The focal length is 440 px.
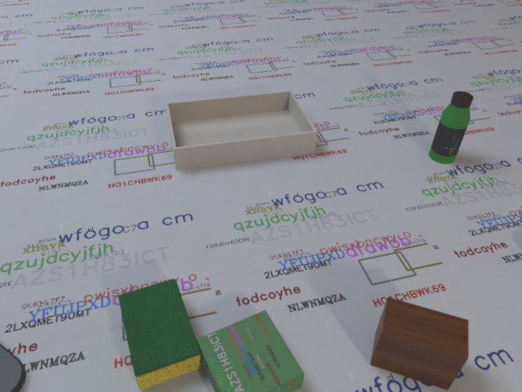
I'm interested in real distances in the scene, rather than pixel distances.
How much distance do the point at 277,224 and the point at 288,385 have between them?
240 millimetres

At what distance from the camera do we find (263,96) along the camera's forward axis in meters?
0.823

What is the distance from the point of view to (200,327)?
0.497 m

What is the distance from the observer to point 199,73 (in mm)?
967

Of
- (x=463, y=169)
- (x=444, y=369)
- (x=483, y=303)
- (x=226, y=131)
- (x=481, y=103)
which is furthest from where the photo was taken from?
(x=481, y=103)

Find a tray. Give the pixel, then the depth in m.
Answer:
(238, 125), 0.808 m

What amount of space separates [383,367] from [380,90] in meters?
0.627

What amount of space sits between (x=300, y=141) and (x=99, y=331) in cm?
41.7

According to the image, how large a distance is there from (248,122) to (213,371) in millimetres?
492

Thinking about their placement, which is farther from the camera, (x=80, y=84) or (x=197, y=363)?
(x=80, y=84)

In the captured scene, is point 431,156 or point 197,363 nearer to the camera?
point 197,363

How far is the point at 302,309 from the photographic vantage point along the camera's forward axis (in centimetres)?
51.8

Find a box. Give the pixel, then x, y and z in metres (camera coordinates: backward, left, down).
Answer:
(249, 358), at (-0.440, 0.011, 0.160)

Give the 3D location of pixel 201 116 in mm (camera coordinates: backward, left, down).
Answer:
(-817, 110, -146)

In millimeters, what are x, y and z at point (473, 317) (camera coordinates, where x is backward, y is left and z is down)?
(-515, -246, 140)

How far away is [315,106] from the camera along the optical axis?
2.861 feet

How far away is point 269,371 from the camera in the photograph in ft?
1.410

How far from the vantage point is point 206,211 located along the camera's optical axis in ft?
2.094

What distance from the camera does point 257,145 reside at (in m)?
0.716
